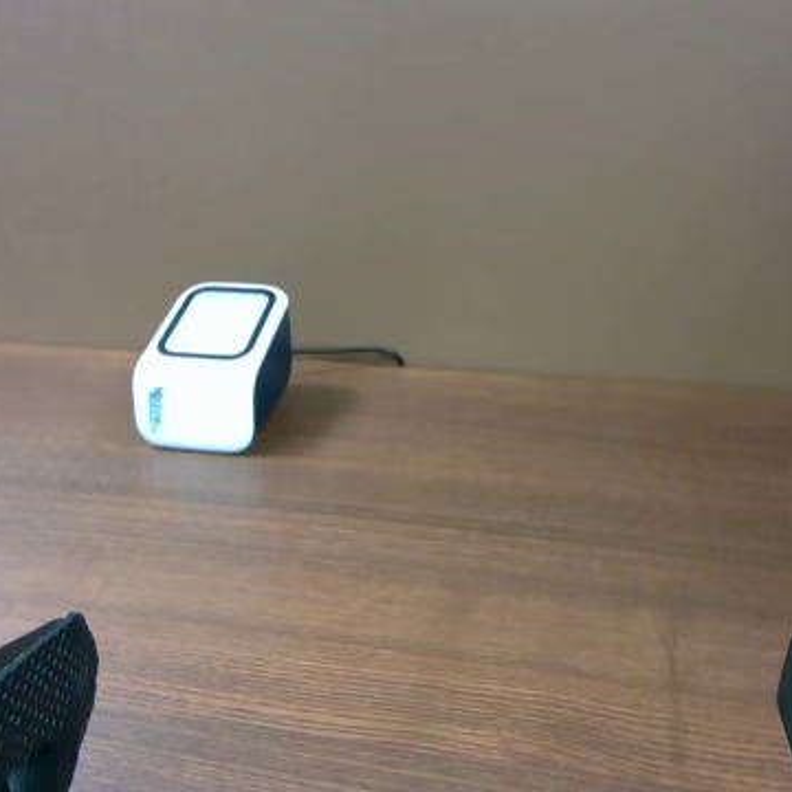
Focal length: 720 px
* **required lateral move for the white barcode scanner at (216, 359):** left
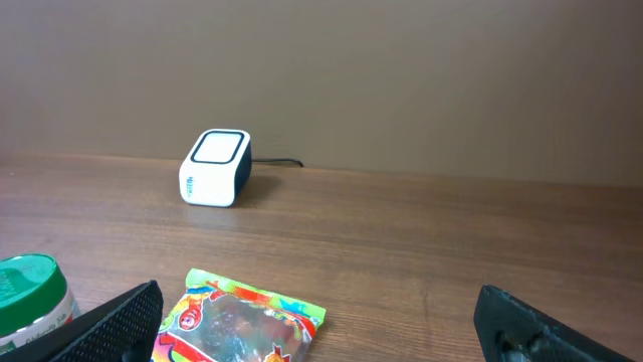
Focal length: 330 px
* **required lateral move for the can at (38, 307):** left
